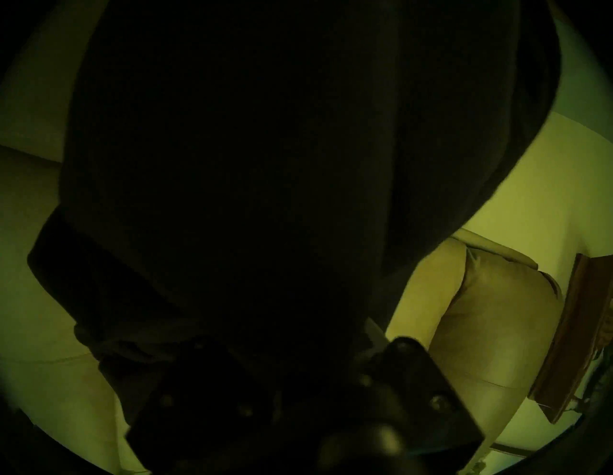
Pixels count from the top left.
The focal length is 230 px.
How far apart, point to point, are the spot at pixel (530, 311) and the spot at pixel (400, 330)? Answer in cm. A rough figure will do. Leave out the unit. 28
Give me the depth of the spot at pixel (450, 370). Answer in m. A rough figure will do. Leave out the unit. 0.43
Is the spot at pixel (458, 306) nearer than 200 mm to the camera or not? No.
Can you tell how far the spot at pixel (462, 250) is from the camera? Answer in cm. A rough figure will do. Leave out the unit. 45
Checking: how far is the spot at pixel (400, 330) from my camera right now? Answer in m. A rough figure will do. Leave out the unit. 0.42
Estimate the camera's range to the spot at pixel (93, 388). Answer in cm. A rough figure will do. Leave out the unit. 18
